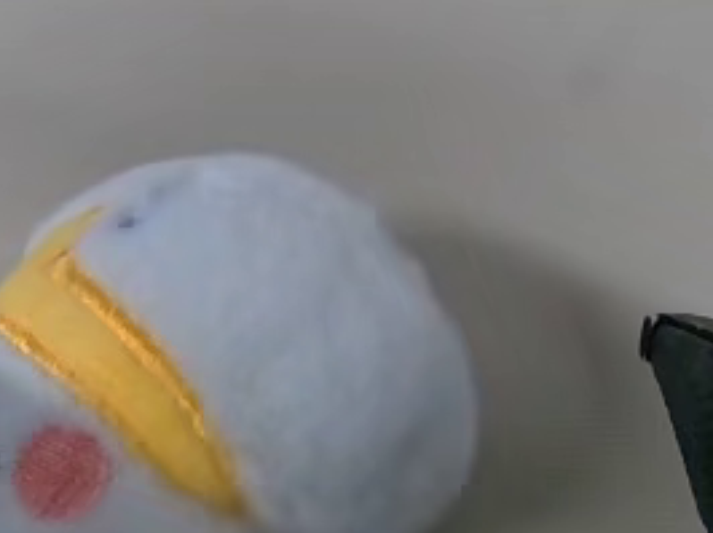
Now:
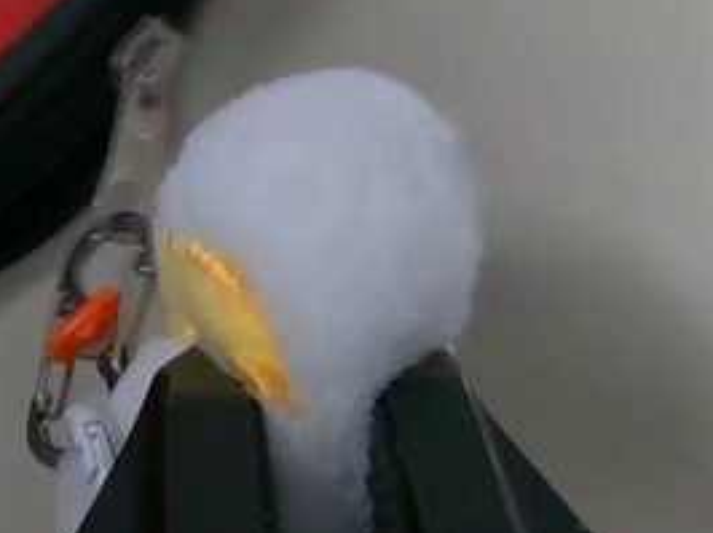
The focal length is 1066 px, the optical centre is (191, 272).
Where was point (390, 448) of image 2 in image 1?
on the gripper
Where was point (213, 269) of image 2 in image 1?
moved
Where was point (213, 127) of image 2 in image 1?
moved
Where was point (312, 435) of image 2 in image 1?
moved
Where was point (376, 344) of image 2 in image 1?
moved
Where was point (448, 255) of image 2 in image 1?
moved
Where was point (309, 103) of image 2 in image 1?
moved
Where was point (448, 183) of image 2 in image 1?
moved
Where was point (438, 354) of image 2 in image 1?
on the gripper
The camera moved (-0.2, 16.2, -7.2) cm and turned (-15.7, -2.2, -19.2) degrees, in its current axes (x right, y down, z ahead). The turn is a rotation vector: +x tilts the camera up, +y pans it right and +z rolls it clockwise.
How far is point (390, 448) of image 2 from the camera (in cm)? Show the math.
In image 1: it moves with the camera, so can't triangulate
Estimated depth ≈ 7.0 cm
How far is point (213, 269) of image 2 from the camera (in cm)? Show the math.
In image 1: it moved, so can't triangulate
Estimated depth ≈ 7.9 cm
